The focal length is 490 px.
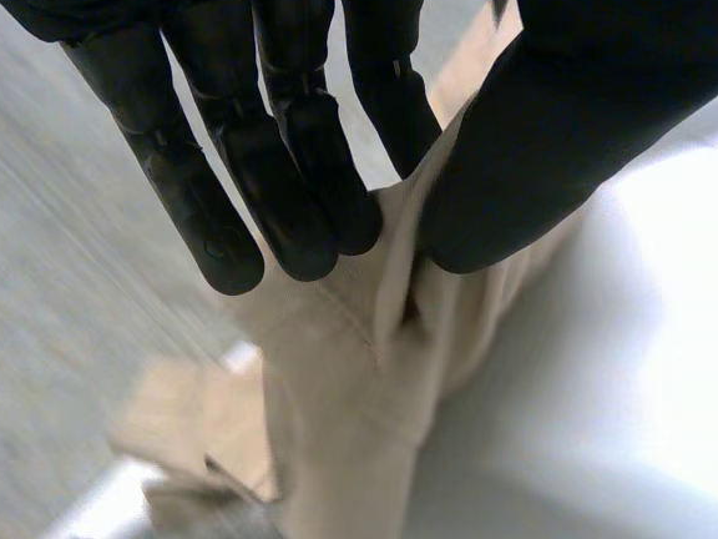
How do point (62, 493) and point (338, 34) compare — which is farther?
point (338, 34)

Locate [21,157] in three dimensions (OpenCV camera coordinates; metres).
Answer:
(-0.375, -0.124, 0.548)

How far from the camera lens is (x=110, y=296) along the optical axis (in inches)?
22.74

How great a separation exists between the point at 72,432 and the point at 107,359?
86mm

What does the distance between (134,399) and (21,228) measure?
22.8cm

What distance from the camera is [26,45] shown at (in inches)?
22.14

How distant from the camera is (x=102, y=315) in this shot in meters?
0.571

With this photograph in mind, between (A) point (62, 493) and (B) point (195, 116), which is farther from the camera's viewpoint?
(B) point (195, 116)

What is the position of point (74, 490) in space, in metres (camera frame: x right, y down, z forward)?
(-0.318, 0.247, 0.537)

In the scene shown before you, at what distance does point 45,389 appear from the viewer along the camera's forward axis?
534 mm

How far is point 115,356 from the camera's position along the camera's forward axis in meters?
0.574

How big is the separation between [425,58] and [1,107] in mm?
642

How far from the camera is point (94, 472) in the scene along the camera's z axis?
0.549 metres

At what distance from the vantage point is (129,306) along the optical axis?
0.587 meters

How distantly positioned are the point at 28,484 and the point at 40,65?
0.467m

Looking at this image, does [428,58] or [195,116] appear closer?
[195,116]

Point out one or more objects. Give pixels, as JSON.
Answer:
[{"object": "tan cloth", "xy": [350, 393]}]

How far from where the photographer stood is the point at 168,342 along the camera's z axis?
606 millimetres
